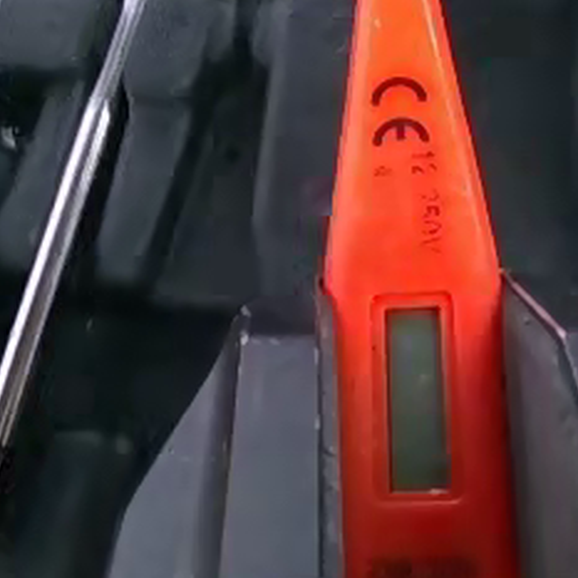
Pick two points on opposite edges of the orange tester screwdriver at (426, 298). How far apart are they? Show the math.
Real size ≈ 1.6 cm
Endpoints: (329, 301), (500, 296)
Apparent size = √((500 - 329)² + (301 - 296)²) = 171 px
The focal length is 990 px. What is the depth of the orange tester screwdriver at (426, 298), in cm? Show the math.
Depth = focal length · real size / apparent size = 990 · 1.6 / 171 = 9.3 cm
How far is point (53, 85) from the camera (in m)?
0.152
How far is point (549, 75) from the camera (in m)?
0.159
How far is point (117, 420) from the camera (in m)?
0.136
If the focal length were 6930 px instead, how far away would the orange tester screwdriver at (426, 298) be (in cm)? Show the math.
Depth = focal length · real size / apparent size = 6930 · 1.6 / 171 = 64.8 cm
